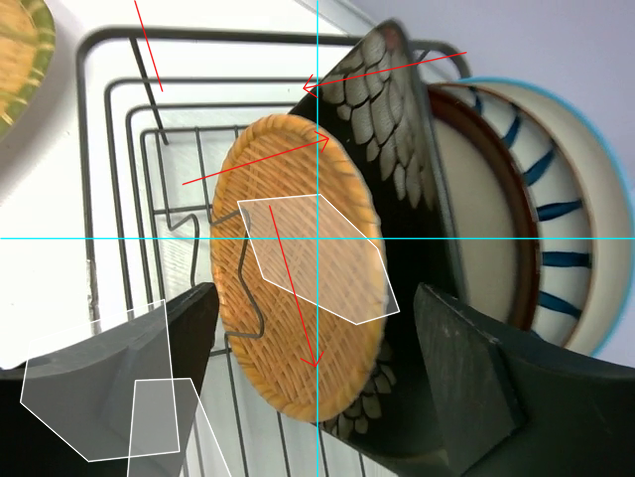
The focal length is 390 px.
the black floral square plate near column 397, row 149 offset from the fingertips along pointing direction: 2.2 inches
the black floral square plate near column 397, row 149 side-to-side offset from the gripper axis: 1.4 inches right
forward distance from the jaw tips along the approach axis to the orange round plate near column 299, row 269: 1.7 inches
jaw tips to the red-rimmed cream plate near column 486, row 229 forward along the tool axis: 1.5 inches
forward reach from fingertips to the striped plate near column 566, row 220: 2.0 inches
